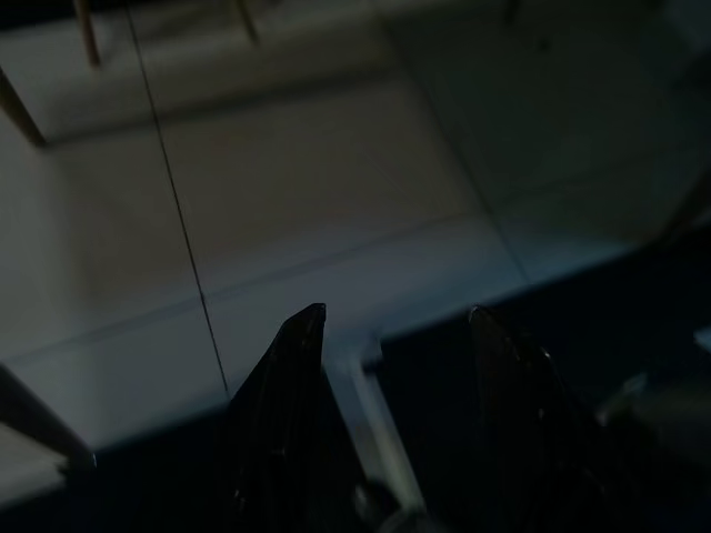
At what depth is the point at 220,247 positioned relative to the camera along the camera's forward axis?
87.6cm

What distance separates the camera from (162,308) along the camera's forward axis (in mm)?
829

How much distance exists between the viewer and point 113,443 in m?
0.738

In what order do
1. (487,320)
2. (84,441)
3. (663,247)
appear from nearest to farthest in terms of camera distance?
(487,320), (84,441), (663,247)

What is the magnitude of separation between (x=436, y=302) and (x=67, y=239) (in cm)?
71.1

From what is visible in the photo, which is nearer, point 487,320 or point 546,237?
point 487,320

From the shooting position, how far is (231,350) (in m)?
0.805

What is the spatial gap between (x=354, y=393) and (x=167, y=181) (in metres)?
0.564

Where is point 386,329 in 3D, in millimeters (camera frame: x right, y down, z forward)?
(50, 117, 826)

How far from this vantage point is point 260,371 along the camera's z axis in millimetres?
82

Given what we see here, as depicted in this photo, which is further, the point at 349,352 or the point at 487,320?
the point at 349,352

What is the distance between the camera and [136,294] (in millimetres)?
835

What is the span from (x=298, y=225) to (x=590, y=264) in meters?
0.582

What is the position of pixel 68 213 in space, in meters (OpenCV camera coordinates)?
(-0.565, -0.100, 0.878)

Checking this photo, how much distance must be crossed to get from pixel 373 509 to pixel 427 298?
36.7 centimetres

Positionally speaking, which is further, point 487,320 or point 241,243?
point 241,243

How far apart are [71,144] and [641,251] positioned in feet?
3.879

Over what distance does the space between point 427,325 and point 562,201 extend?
40.7 cm

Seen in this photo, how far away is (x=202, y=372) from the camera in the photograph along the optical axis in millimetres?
790

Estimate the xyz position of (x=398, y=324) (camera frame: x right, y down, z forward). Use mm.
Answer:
(72, 109, 830)

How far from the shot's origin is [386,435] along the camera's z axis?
752 millimetres

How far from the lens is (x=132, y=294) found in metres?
0.834

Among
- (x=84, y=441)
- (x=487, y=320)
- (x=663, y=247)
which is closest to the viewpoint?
(x=487, y=320)
